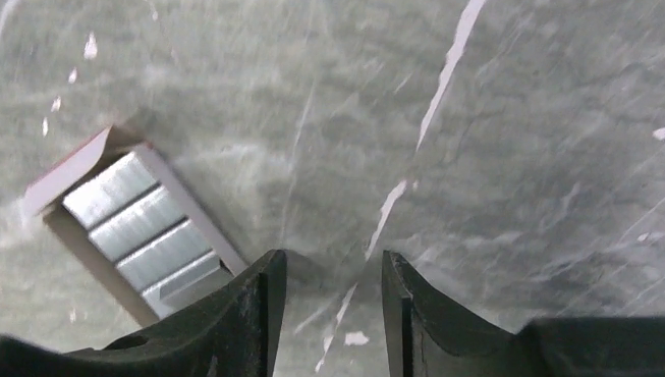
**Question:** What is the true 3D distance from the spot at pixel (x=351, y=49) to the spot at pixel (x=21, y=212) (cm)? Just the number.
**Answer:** 12

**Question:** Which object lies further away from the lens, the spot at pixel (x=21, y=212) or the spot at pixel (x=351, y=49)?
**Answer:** spot at pixel (x=21, y=212)

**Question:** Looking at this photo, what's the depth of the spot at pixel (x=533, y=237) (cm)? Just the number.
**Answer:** 15

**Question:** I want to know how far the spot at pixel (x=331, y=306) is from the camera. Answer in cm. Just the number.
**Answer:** 16

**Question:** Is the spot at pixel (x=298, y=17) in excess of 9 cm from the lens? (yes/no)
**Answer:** yes

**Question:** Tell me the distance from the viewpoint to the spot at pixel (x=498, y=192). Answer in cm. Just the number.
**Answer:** 14

